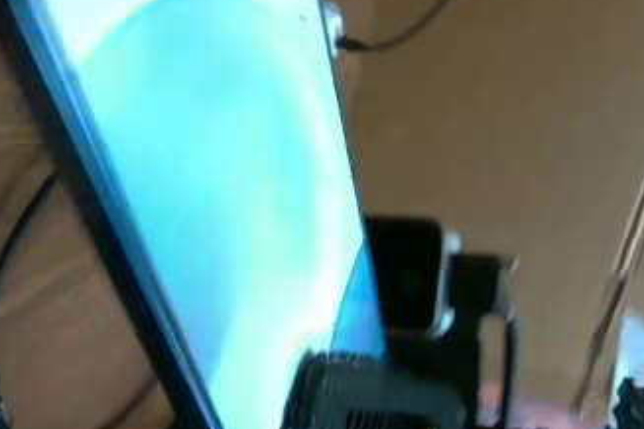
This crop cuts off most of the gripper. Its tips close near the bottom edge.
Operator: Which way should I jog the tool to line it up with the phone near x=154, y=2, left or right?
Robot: left
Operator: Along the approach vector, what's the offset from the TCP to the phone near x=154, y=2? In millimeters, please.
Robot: 17
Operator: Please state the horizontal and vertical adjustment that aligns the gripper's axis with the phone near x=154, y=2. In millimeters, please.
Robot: 21 to the left and 56 up
